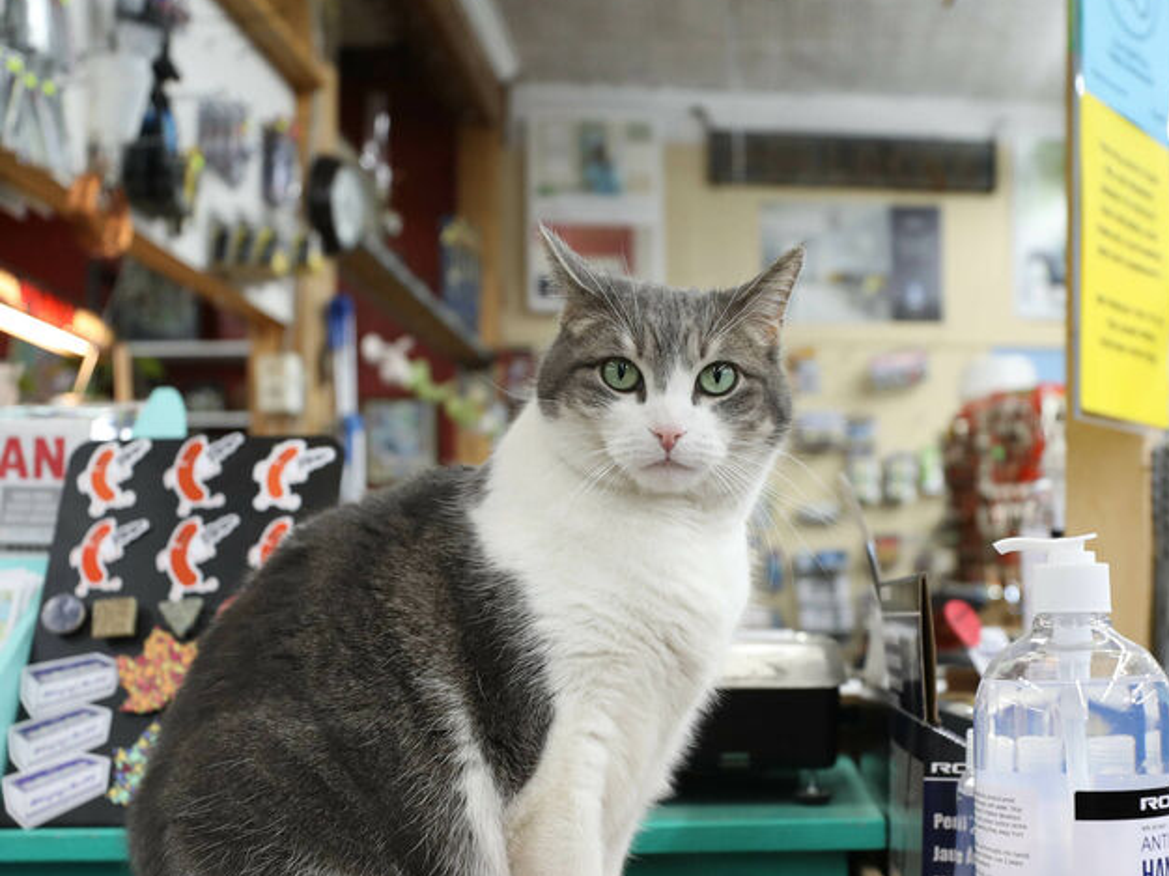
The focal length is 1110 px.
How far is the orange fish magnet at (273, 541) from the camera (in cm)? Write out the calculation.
Edges: (290, 516), (248, 564)
Physical size ~ 6.9 cm
Size in pixels = sqrt((290 - 248)**2 + (564 - 516)**2) = 64 px
Depth = focal length * physical size / size in pixels = 1110 * 6.9 / 64 = 119.7 cm
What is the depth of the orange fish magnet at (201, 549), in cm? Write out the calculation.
Edges: (197, 514), (197, 595)
Physical size ~ 8.6 cm
Size in pixels = 595 - 514 = 81 px
Depth = focal length * physical size / size in pixels = 1110 * 8.6 / 81 = 117.9 cm
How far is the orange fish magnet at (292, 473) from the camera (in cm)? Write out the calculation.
Edges: (306, 440), (255, 510)
Physical size ~ 9.5 cm
Size in pixels = sqrt((306 - 255)**2 + (510 - 440)**2) = 87 px
Depth = focal length * physical size / size in pixels = 1110 * 9.5 / 87 = 121.2 cm
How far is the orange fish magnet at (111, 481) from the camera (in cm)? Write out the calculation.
Edges: (104, 441), (104, 515)
Physical size ~ 8.2 cm
Size in pixels = 515 - 441 = 74 px
Depth = focal length * physical size / size in pixels = 1110 * 8.2 / 74 = 123.0 cm
